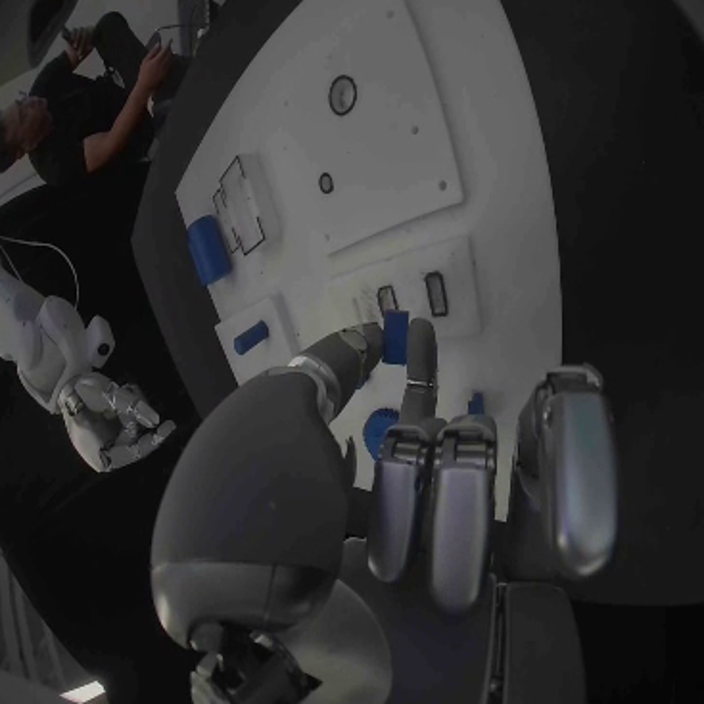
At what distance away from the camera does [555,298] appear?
12.8 cm

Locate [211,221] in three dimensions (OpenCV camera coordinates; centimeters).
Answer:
(-16.0, -12.4, 26.5)

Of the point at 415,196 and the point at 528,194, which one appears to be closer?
the point at 528,194

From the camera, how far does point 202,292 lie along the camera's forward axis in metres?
0.379

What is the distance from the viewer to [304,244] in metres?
0.221

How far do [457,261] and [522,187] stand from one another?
0.178 ft

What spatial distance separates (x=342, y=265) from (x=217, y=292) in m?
0.216

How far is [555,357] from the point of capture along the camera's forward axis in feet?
0.454

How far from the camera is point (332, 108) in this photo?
0.498 ft

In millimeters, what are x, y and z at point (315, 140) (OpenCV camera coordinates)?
(-27, -126, 171)

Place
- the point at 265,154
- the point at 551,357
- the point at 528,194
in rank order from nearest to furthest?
the point at 528,194 → the point at 551,357 → the point at 265,154

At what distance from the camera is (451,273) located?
154 millimetres

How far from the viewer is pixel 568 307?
0.129 meters

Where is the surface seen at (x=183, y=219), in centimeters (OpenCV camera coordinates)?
(-25.8, -17.0, 33.8)

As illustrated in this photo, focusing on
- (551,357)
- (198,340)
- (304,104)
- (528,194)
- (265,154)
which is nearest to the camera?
(528,194)

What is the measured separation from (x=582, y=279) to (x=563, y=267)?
0.014 meters

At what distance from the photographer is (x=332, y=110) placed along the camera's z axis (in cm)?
15.2

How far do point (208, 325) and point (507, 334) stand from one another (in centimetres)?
43.2

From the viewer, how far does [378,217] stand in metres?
0.168

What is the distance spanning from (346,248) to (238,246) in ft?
0.409

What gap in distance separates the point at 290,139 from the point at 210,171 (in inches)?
5.37

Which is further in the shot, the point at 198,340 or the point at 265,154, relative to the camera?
the point at 198,340

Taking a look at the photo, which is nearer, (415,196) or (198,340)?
(415,196)
